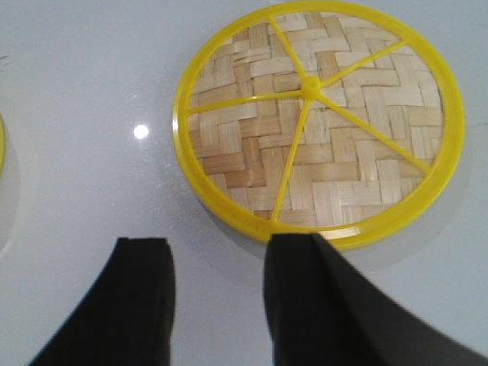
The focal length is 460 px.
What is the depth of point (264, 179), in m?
0.33
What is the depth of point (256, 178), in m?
0.33
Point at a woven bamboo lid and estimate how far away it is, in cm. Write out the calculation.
Position in the image: (319, 114)
Endpoints: (173, 109), (463, 136)
Size in pixels = sqrt((463 - 173)**2 + (136 - 109)**2) = 291 px
True size ~ 21.7 cm
Depth = focal length * true size / size in pixels = 460 * 21.7 / 291 = 34.3 cm
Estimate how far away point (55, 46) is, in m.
0.45
